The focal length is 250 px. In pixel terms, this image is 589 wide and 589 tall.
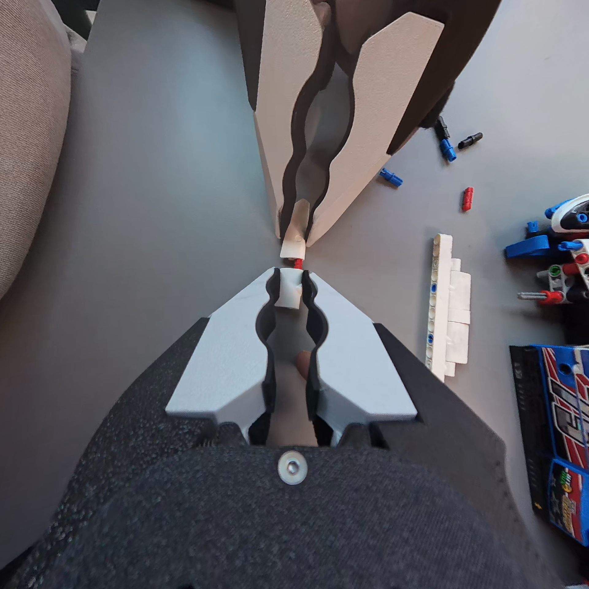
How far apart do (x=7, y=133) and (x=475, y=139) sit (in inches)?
10.55

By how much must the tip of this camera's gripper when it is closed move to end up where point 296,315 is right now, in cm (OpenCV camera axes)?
(0.1, 2.8, 0.0)

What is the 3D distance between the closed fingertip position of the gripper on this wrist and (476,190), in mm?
139

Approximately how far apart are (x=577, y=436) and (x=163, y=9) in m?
0.369

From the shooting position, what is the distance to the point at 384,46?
0.297 feet

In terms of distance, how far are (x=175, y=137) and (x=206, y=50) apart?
0.069 meters

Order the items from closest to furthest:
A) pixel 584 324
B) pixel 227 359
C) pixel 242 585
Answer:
pixel 242 585 < pixel 227 359 < pixel 584 324

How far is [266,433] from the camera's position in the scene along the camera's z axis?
14.4cm

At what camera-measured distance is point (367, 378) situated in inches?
2.84

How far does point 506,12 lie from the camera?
0.189 m

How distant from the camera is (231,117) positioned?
16.6cm

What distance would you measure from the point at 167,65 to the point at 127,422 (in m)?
0.219

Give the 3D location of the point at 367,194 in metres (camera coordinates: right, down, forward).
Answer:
(0.049, -0.067, 0.166)

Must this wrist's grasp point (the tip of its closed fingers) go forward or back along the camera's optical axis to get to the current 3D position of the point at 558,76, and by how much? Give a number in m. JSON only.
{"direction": "forward", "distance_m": 0.032}

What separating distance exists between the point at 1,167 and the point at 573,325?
0.326 m

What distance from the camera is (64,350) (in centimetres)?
14.2

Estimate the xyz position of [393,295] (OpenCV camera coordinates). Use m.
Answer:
(0.063, 0.000, 0.158)

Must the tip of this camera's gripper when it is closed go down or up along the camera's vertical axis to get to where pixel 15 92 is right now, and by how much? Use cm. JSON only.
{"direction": "up", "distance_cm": 8.6}

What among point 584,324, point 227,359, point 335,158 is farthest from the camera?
point 584,324

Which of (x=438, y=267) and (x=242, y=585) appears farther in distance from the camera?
(x=438, y=267)

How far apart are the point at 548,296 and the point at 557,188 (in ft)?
0.290

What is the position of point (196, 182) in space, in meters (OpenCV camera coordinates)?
(-0.063, -0.072, 0.159)

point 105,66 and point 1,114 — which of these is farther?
point 105,66

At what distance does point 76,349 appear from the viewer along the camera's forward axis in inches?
5.62

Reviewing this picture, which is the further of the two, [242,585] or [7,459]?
[7,459]

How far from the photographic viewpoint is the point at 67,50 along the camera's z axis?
0.154 metres

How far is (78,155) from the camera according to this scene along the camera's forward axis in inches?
6.15
